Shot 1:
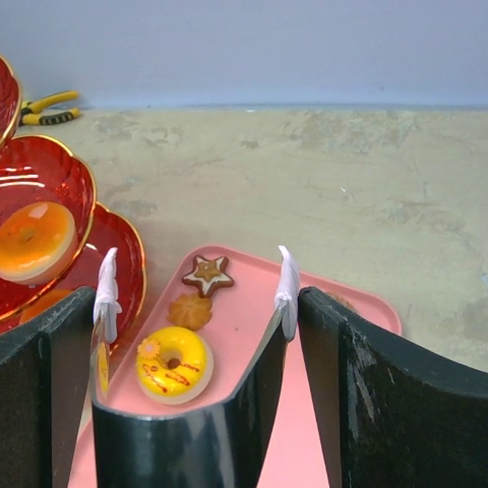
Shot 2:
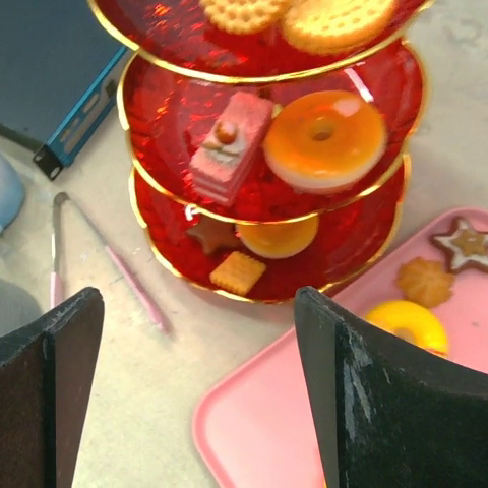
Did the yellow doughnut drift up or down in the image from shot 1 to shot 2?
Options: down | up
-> up
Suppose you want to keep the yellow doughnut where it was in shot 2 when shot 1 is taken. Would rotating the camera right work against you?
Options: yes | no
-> yes
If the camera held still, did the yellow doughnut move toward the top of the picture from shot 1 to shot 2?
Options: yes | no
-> yes
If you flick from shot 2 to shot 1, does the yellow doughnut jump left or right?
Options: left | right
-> left
